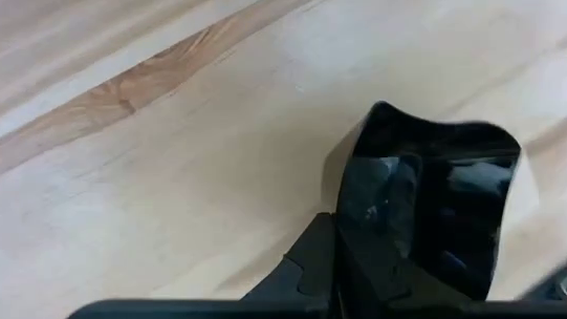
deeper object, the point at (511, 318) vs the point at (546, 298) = the point at (546, 298)
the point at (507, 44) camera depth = 0.17 m
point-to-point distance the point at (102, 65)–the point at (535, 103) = 0.22 m
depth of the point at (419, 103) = 0.17 m
